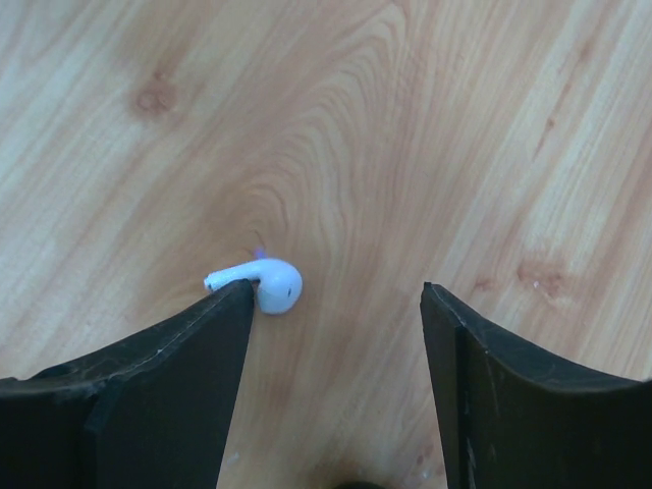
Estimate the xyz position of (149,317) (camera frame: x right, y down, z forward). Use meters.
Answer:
(-0.058, 0.024, 0.148)

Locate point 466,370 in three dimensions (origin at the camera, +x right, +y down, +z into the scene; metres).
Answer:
(0.030, 0.027, 0.091)

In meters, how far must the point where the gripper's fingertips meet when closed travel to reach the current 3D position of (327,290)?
0.01

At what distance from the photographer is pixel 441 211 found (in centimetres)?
17.3

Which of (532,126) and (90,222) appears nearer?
(90,222)

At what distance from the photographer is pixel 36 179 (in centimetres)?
13.9

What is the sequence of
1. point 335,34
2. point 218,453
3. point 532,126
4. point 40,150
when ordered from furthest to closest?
1. point 532,126
2. point 335,34
3. point 40,150
4. point 218,453

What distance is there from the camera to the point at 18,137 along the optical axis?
0.450 ft

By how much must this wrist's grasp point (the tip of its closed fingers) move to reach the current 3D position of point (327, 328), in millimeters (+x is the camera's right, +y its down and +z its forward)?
(-3, 14, 14)

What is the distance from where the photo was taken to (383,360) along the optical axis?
16.9cm

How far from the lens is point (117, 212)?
0.14 meters

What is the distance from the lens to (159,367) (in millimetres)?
83

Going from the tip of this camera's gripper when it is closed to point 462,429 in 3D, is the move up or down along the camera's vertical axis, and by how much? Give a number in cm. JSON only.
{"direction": "down", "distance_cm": 2.4}

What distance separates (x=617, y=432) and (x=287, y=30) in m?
0.15

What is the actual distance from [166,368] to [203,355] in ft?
0.06

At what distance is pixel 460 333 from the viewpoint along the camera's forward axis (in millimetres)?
96

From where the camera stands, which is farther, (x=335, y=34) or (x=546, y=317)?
(x=546, y=317)

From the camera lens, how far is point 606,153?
19.1 cm

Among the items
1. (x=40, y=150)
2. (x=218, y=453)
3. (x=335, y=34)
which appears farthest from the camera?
(x=335, y=34)

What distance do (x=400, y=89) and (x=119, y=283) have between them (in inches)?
4.79

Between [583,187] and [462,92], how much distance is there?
0.239 feet

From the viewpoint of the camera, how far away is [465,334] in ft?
0.31

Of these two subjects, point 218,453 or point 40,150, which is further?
point 40,150

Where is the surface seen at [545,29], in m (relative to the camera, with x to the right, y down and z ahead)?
(0.095, -0.093, 0.181)

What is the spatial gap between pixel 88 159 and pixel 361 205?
0.302 feet

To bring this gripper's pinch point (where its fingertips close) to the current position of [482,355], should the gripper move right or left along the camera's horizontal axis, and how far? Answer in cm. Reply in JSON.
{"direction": "right", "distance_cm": 2.6}

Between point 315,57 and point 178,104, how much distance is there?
51 millimetres
